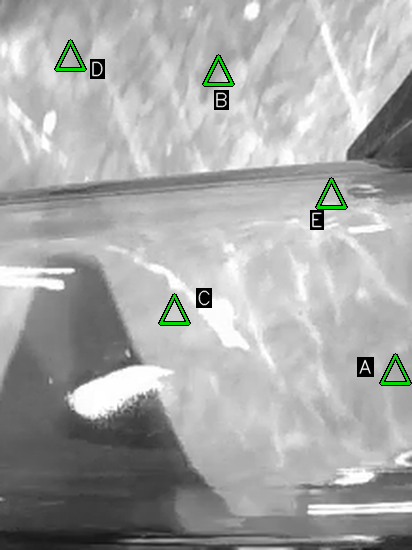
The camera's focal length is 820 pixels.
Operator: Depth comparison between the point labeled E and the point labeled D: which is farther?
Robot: the point labeled D
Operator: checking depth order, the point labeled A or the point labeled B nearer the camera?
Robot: the point labeled A
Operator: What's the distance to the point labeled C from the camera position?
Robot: 12.9 cm
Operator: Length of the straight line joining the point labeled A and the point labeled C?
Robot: 3.5 cm
